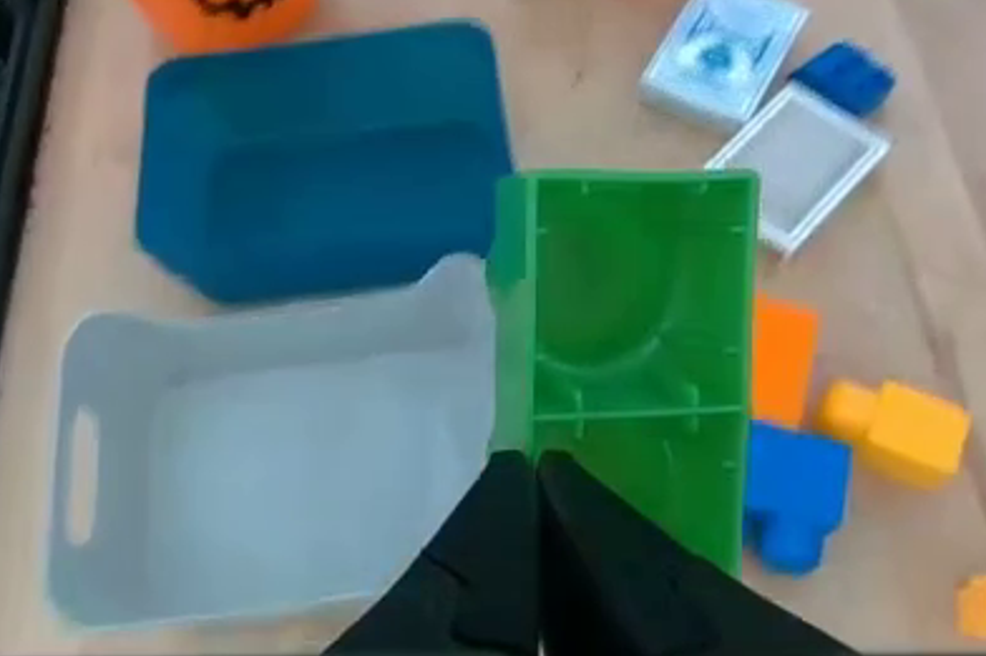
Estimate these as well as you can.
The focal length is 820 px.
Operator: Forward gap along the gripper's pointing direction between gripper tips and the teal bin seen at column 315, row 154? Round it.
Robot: 39 cm
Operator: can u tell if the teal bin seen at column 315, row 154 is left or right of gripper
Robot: left
